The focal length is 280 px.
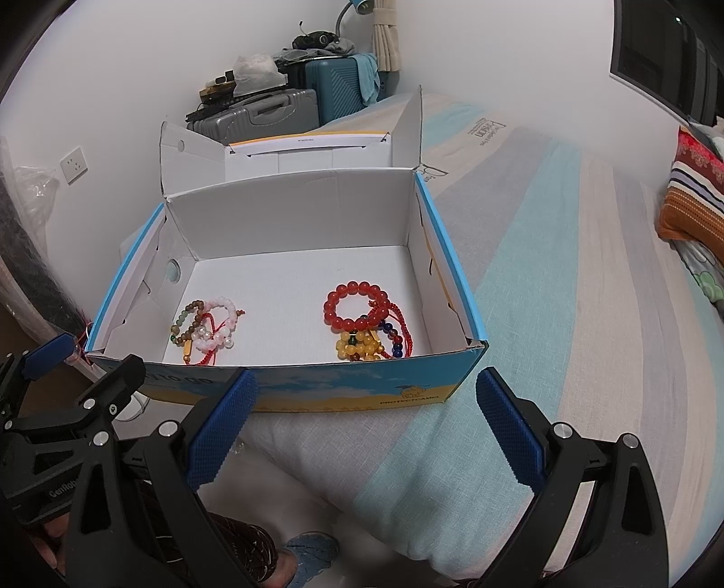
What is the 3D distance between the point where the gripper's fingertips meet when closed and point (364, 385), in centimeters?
6.6

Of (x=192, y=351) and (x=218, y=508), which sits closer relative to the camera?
(x=192, y=351)

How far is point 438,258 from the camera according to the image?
9.28 inches

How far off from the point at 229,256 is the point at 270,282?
0.093 meters

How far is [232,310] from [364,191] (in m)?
0.213

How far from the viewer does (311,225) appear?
349 millimetres

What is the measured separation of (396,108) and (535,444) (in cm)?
115.7

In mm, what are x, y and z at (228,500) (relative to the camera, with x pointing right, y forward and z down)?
(-393, 542, 571)

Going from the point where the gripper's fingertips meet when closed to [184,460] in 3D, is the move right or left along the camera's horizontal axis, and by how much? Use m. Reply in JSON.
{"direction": "left", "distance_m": 0.052}

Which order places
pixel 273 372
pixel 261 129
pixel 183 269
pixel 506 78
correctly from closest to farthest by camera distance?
1. pixel 273 372
2. pixel 183 269
3. pixel 261 129
4. pixel 506 78

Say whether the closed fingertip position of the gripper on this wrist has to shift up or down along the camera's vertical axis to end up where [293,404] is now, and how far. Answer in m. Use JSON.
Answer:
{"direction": "down", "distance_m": 0.056}

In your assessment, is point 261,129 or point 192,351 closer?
point 192,351

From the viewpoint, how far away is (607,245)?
0.435 m

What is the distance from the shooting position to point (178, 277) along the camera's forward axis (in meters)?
0.324

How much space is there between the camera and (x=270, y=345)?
28.8cm

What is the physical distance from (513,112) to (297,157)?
3.253 feet

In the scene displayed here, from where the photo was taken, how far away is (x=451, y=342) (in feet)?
0.726

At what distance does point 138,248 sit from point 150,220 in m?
0.043

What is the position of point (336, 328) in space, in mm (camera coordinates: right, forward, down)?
(-35, 294, 36)

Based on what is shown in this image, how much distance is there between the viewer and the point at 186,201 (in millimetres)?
291

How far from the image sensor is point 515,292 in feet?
1.092

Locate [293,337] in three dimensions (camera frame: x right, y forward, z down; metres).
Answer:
(-0.083, 0.294, 0.046)

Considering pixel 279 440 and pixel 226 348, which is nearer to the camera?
pixel 279 440

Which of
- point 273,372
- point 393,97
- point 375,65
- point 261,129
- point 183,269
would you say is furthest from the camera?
point 393,97

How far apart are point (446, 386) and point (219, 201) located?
1.083ft

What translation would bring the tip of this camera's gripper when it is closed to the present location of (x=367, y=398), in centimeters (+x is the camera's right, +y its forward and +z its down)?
(-0.3, 8.5, 4.7)

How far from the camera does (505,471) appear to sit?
7.77 inches
